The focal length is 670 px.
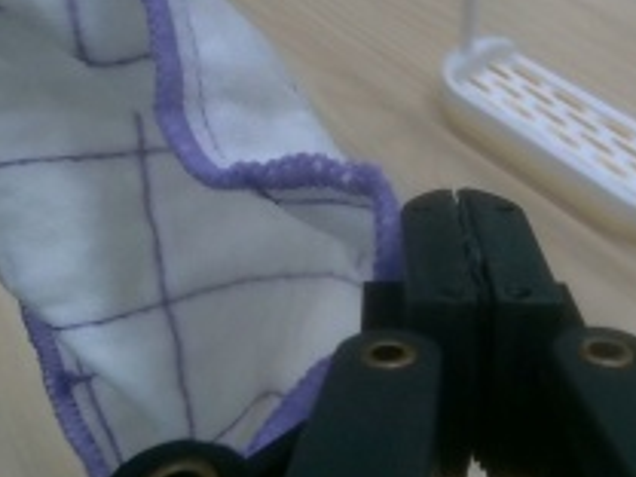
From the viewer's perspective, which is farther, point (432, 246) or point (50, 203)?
point (50, 203)

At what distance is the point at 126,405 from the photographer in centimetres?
14.9

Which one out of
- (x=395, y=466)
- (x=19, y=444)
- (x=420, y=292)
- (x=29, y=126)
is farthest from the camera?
(x=19, y=444)

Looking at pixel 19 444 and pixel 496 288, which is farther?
pixel 19 444

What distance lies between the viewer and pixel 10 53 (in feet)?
0.43

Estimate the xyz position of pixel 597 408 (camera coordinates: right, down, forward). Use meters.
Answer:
(0.026, 0.016, 0.059)

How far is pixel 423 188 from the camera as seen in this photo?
354mm

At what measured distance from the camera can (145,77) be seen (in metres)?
0.13

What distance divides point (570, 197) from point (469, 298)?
28.1 cm

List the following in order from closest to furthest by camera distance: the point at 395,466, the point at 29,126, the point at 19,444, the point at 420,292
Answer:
the point at 395,466, the point at 420,292, the point at 29,126, the point at 19,444

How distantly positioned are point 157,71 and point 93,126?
0.02m

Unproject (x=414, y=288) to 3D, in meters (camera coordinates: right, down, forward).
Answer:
(0.012, 0.006, 0.080)

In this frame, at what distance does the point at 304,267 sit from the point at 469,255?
6.4 cm

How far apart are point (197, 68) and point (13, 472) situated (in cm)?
21.3

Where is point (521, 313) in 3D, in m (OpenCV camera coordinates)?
(0.024, 0.009, 0.076)

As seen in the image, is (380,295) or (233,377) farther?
(233,377)

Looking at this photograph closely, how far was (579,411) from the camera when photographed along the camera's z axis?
6.1 cm

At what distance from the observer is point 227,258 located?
0.482 feet

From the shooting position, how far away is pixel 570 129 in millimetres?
356

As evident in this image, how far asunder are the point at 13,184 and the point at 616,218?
0.904 ft

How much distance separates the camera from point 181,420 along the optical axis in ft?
0.49

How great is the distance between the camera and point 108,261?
141mm

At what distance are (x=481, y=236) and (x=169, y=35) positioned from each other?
0.244ft
